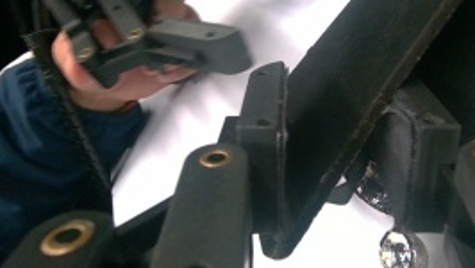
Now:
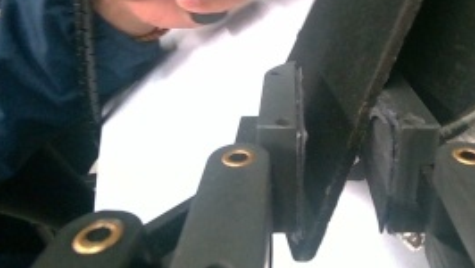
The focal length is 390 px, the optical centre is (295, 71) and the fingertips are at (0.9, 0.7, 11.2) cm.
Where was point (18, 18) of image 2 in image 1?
[8, 124]
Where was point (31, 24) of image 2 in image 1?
[20, 126]
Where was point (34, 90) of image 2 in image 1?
[36, 181]
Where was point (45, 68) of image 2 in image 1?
[42, 160]
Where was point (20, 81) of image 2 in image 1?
[22, 177]
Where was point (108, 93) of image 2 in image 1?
[109, 162]
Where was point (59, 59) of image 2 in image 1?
[53, 150]
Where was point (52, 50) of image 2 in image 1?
[45, 145]
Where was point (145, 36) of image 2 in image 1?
[124, 105]
